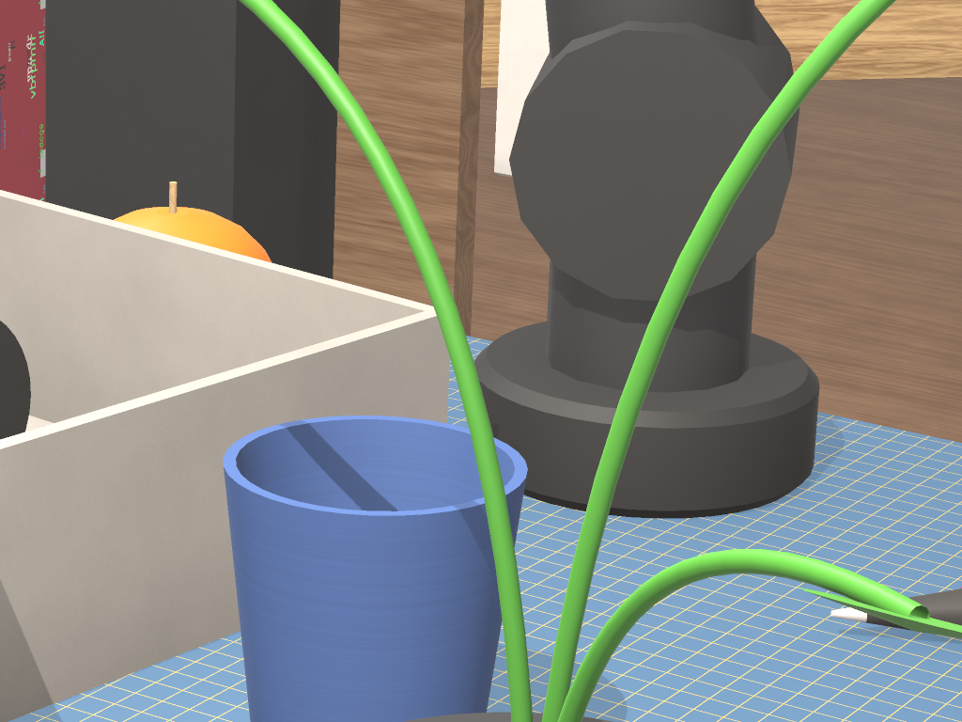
Input: I need to know which is nearer the camera, the point at (723, 28) or the point at (249, 25).
Output: the point at (723, 28)
Input: I need to know which is nearer the camera, the point at (161, 381) or the point at (932, 8).
Output: the point at (161, 381)
Input: I need to know which is nearer the camera, the point at (806, 128) or the point at (252, 70).
Output: the point at (252, 70)
